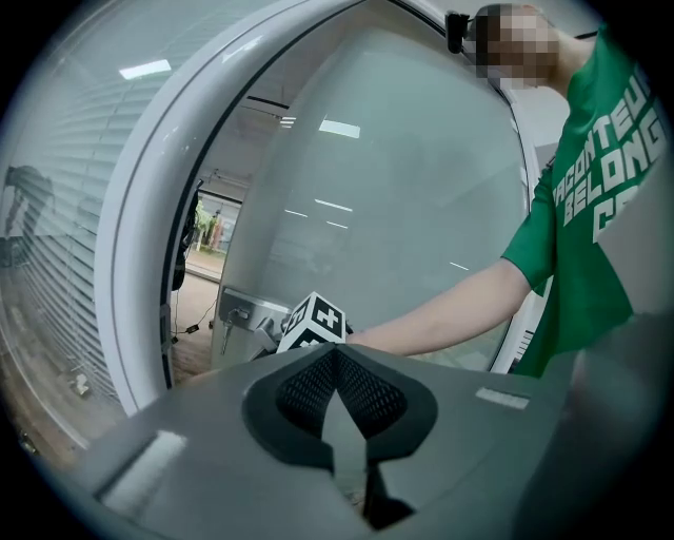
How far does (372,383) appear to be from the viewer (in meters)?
0.063

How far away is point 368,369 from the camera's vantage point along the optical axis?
2.59 inches

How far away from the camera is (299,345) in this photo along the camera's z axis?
0.652 feet

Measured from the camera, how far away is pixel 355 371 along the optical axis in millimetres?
75

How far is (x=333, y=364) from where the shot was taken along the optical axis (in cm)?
9.0
